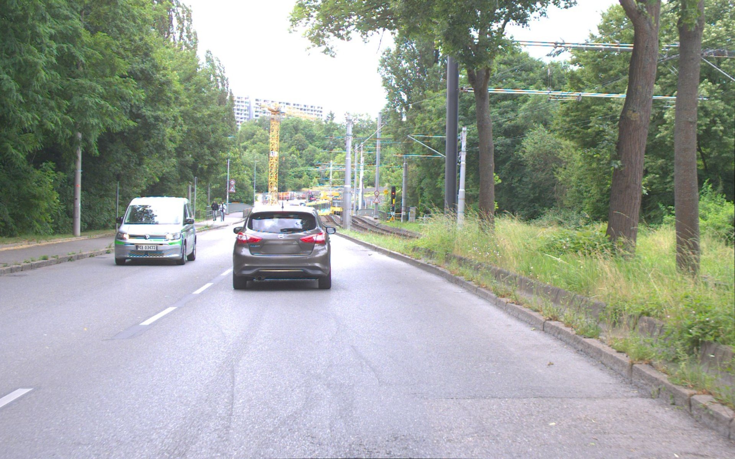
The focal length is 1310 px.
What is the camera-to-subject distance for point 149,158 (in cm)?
5416

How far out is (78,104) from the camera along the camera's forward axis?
134ft

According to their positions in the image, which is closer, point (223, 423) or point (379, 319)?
point (223, 423)

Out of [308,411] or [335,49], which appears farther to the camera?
[335,49]

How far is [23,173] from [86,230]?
468 centimetres

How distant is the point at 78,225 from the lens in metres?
53.7

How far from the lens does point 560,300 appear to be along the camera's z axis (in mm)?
15942

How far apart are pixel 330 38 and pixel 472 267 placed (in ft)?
27.4

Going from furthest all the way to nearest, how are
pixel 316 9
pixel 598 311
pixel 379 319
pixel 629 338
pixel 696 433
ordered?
pixel 316 9, pixel 379 319, pixel 598 311, pixel 629 338, pixel 696 433

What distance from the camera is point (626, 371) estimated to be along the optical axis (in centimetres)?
1192

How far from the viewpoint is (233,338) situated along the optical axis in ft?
49.4

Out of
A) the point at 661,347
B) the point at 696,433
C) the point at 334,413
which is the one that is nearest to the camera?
the point at 696,433

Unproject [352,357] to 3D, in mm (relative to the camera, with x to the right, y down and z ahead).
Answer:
(-123, 1326, 13239)

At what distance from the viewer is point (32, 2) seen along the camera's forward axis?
113 feet

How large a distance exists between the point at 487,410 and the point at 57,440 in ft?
10.6

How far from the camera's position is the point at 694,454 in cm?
820

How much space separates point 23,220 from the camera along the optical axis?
45.9 m

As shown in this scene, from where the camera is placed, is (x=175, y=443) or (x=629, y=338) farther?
(x=629, y=338)

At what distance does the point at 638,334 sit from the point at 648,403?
10.0 ft

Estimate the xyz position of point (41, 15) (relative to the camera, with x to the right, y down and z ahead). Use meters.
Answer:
(-8.64, -5.54, 34.98)

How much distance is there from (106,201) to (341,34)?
28.9 m

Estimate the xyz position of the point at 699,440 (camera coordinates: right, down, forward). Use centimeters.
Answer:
(221, 141, 868)

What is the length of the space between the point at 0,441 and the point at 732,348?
5752 mm
